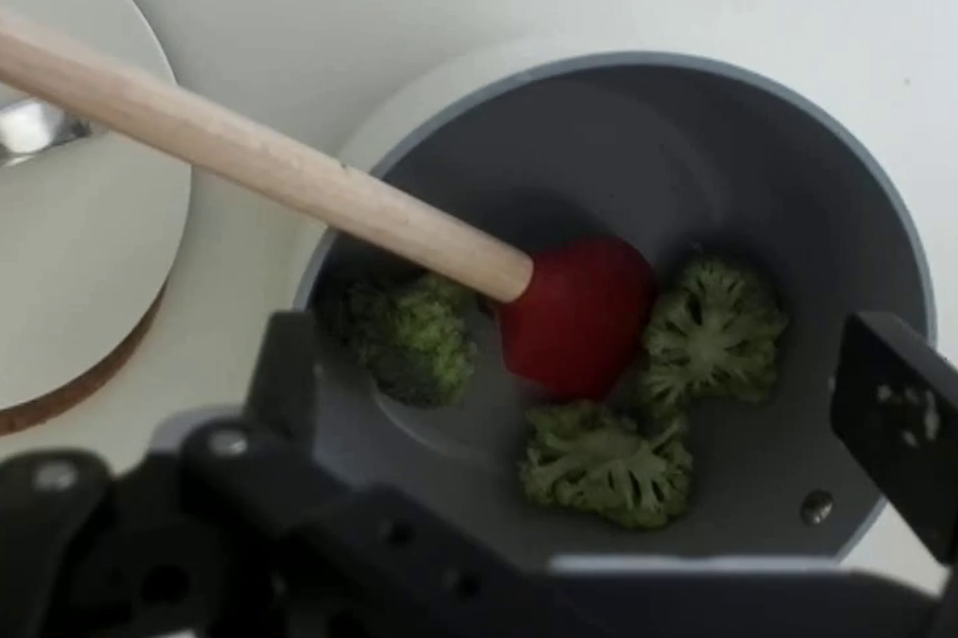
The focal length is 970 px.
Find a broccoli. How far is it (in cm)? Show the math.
Position in the image: (604, 471)
Endpoints: (526, 452), (690, 477)
Span in pixels = sqrt((690 - 526)^2 + (477 - 452)^2) = 166 px
Real span ≈ 6.5 cm
Depth = focal length * real span / span in pixels = 970 * 6.5 / 166 = 38.0 cm
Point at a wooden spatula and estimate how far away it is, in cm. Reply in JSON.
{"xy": [569, 293], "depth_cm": 33.7}
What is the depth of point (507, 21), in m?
0.379
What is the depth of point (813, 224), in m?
0.343
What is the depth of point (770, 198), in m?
0.363
